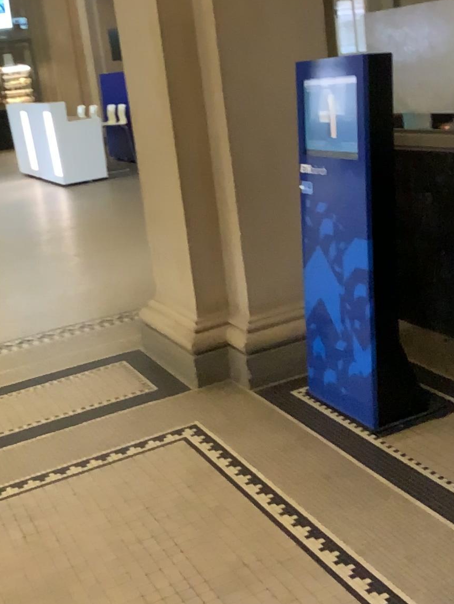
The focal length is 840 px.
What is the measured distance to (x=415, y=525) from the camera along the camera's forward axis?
2607 mm

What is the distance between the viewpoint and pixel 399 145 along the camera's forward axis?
413 cm

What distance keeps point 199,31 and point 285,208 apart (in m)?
0.87

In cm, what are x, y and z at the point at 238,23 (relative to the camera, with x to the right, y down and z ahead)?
(5, -120, 352)

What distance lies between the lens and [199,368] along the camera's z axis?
3.92 m

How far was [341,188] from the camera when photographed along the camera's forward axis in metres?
3.13

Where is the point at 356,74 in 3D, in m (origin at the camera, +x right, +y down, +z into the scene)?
(0.47, -0.83, 3.00)

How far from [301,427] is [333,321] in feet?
1.45

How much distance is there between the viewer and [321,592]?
92.8 inches

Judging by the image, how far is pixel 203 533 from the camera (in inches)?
106

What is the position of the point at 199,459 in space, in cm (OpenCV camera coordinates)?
(-10, 58, 320)

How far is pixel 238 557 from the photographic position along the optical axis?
101 inches

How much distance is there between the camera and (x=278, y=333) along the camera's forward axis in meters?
3.91

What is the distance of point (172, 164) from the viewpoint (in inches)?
148

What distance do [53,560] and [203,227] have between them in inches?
66.0

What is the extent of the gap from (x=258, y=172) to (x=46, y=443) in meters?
1.47
